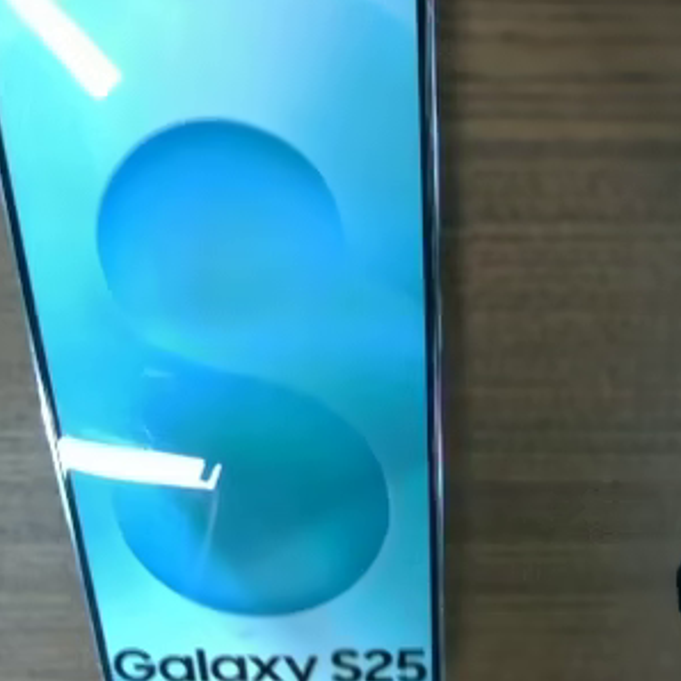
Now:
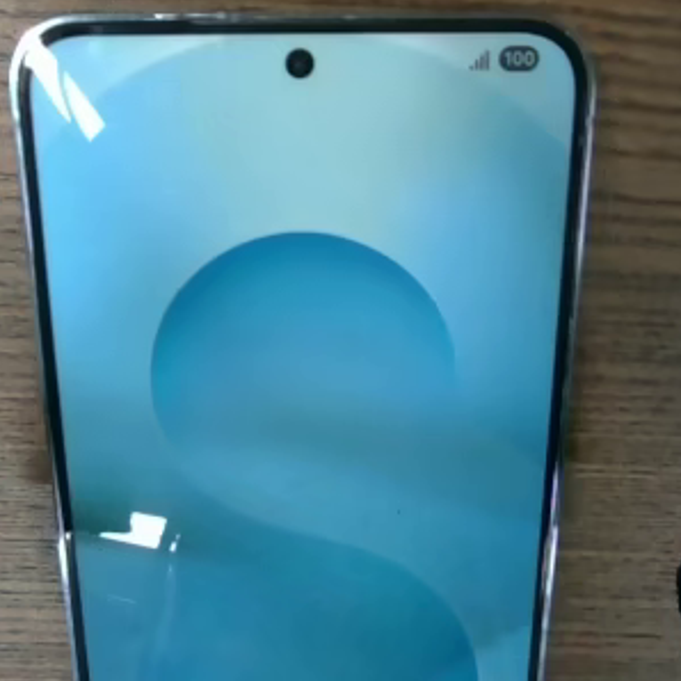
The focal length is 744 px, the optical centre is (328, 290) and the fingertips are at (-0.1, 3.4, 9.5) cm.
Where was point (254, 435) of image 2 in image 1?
[187, 294]
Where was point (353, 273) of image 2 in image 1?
[251, 152]
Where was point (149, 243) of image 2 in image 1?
[86, 134]
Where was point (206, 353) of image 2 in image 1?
[142, 227]
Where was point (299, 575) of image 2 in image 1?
[236, 414]
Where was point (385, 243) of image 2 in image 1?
[274, 123]
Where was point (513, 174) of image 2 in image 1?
[372, 61]
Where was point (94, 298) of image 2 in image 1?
[48, 183]
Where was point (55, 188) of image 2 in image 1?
[7, 94]
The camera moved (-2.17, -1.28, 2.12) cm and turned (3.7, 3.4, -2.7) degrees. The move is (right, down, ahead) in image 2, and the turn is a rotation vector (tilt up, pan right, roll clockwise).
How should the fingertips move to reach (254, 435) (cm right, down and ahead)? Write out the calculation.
Same point in image 1: (187, 294)
Lens distortion: small
With the camera's turn undone = (187, 294) rotated by (-3.7, -3.4, 2.7) degrees = (139, 335)
Disparity in x = 139 - 254 = -115 px
Pixels from centre = 139 - 328 = -189 px
Depth = (focal length * move right - pixels from centre * move ahead) / disparity = (744 * (-2.17) - (-189) * 2.12) / (-115) = (-1614.48 - (-400.68)) / (-115) = -1213.8 / (-115) = 10.6 cm
Right of the camera = (x - centre x) * depth / focal length = (254 - 328) * 10.6 / 744 = -1.1 cm
Down from the camera = (y - centre y) * depth / focal length = (435 - 290) * 10.6 / 744 = 2.1 cm
From the fingertips = (right, down, depth) - fingertips = (-1.1, 2.1, 10.6) - (-0.1, 3.4, 9.5) = (-1.0, -1.3, 1.1) cm
Is that point where the fingertips would close? maybe
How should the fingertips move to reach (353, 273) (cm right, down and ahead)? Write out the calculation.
Same point in image 1: (251, 152)
Lens distortion: small
With the camera's turn undone = (251, 152) rotated by (-3.7, -3.4, 2.7) degrees = (213, 196)
Disparity in x = 213 - 353 = -140 px
Pixels from centre = 213 - 328 = -115 px
Depth = (focal length * move right - pixels from centre * move ahead) / disparity = (744 * (-2.17) - (-115) * 2.12) / (-140) = (-1614.48 - (-243.8)) / (-140) = -1370.68 / (-140) = 9.8 cm
Right of the camera = (x - centre x) * depth / focal length = (353 - 328) * 9.8 / 744 = 0.3 cm
Down from the camera = (y - centre y) * depth / focal length = (273 - 290) * 9.8 / 744 = -0.2 cm
From the fingertips = (right, down, depth) - fingertips = (0.3, -0.2, 9.8) - (-0.1, 3.4, 9.5) = (0.4, -3.6, 0.3) cm
Is that point where the fingertips would close? no
